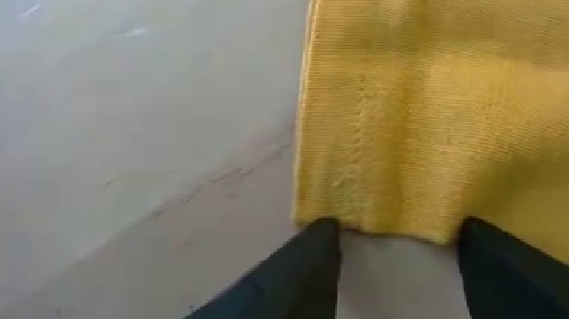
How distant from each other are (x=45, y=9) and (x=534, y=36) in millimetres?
114

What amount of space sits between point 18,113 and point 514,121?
117 millimetres

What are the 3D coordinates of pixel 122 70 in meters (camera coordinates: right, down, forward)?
(-0.038, -0.022, 0.120)

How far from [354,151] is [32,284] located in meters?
0.09

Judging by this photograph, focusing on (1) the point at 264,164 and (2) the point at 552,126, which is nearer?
(2) the point at 552,126

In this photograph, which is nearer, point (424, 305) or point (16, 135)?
point (424, 305)

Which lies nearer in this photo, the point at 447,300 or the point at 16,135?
the point at 447,300

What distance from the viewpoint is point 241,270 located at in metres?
0.12

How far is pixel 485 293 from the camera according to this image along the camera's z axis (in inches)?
3.32

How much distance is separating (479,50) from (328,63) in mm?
32

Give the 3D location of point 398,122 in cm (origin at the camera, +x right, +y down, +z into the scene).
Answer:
(2.4, -0.8, 9.8)

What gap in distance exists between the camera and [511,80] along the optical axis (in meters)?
0.09

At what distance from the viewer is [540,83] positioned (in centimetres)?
9.1

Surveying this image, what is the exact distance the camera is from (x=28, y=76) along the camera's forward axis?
125mm

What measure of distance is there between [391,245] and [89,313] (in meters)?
0.08

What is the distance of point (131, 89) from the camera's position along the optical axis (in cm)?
11.9

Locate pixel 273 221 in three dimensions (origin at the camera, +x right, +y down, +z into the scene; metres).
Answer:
(-0.002, 0.015, 0.114)

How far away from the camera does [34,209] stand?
12.8 cm

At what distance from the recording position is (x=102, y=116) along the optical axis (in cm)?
12.2

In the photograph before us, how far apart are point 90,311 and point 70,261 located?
1.3 centimetres

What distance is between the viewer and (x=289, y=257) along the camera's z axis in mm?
83
